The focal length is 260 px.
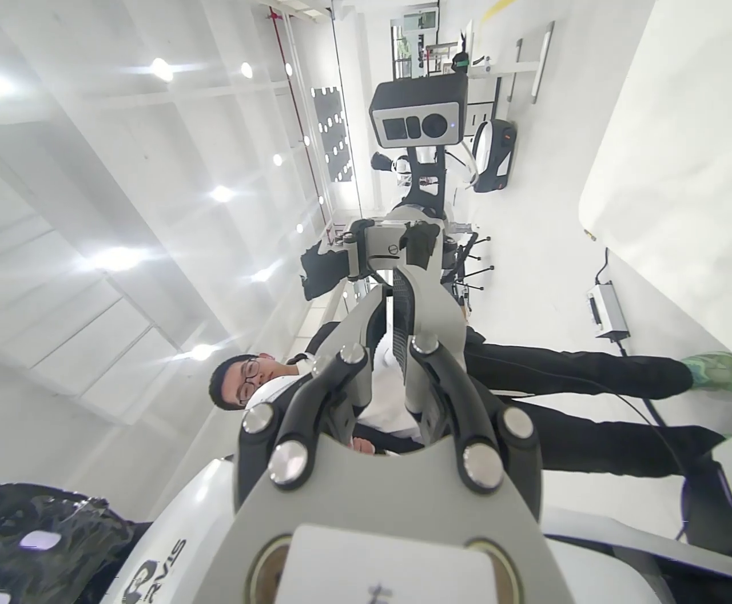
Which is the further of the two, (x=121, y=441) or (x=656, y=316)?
(x=121, y=441)

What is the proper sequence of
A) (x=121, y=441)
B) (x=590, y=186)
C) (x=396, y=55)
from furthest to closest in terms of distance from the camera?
1. (x=396, y=55)
2. (x=121, y=441)
3. (x=590, y=186)

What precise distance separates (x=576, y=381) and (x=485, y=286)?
287.9 cm

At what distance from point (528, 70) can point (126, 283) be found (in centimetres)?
433.9

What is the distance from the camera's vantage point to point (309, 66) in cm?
561.9

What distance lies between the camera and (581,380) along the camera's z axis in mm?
766

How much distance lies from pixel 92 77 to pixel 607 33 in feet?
14.294

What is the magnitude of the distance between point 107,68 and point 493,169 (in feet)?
13.622

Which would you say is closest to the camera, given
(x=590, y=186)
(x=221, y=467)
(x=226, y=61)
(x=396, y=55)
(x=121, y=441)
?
(x=221, y=467)

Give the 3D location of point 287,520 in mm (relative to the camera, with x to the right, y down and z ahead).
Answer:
(-20, 47, 51)

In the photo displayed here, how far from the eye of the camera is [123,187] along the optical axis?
8.864 feet

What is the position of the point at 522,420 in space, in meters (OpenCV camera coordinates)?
(0.037, 0.038, 0.070)

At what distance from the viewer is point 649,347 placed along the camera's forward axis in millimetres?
1088

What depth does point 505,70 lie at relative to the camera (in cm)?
206.1

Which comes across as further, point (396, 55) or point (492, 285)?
point (396, 55)

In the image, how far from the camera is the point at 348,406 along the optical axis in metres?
0.082

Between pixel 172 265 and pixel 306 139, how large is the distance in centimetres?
422.4

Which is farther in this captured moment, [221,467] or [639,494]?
[639,494]

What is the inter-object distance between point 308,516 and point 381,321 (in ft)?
0.220

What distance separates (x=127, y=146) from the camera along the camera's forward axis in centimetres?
274.6

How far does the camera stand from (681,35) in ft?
0.963

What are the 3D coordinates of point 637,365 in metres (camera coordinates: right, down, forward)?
(0.788, 0.263, 0.806)

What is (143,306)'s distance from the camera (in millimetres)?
2855
